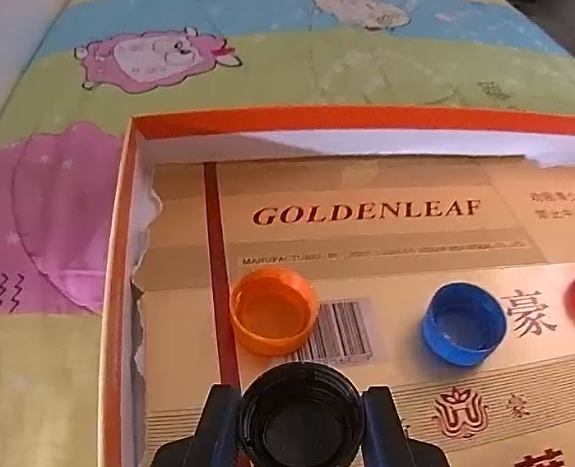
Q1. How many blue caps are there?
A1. Just one

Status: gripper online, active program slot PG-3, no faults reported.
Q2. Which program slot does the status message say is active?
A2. The active program slot is PG-3.

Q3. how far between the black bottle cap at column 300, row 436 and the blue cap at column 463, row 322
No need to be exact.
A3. 95 mm

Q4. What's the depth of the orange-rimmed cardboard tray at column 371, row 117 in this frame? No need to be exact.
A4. 250 mm

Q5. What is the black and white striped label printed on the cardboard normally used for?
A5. Scanning to identify a product

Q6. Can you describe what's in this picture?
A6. Several colourful plastic caps are in a shallow cardboard box with printed lettering, which rests on a brightly patterned cloth.

